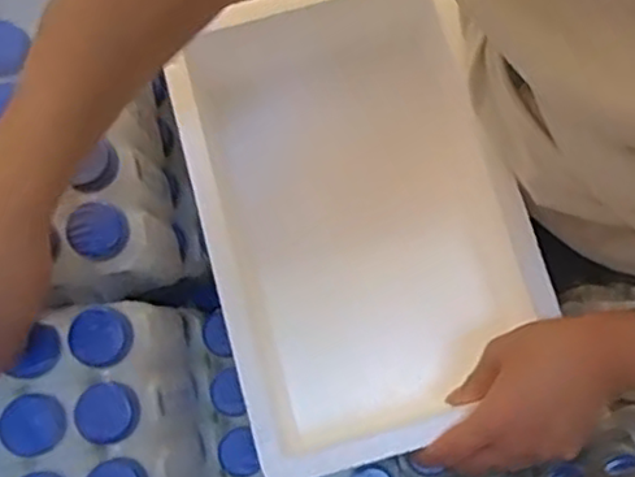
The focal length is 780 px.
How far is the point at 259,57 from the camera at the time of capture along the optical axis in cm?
64.7

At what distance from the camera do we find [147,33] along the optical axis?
0.397 metres

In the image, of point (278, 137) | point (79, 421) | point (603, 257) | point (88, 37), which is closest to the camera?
point (88, 37)

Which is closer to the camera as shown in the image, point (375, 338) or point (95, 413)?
point (95, 413)

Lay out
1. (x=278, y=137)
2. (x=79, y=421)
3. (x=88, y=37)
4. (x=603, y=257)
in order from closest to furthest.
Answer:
(x=88, y=37), (x=79, y=421), (x=603, y=257), (x=278, y=137)

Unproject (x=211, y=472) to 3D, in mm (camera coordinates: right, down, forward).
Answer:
(-94, 207, 705)

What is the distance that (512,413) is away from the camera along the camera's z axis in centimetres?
50.0

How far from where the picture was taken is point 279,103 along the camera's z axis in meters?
0.668

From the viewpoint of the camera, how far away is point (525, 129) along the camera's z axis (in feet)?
1.552

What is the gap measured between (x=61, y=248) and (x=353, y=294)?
0.261 meters

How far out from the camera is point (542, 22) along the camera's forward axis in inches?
13.31

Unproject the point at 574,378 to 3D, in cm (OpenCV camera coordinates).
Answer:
(16.0, 8.7, 48.1)

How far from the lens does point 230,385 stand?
0.664 meters

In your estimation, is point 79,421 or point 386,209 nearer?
point 79,421

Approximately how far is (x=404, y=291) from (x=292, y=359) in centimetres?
11.4

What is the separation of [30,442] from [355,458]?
210mm

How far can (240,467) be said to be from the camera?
0.650 m

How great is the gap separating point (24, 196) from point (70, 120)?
49 millimetres

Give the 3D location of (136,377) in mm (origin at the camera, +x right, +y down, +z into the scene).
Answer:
(-122, 94, 541)

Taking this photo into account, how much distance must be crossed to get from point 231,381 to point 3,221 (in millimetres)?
292

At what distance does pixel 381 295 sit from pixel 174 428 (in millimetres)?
213

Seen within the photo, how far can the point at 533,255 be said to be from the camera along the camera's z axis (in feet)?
1.770
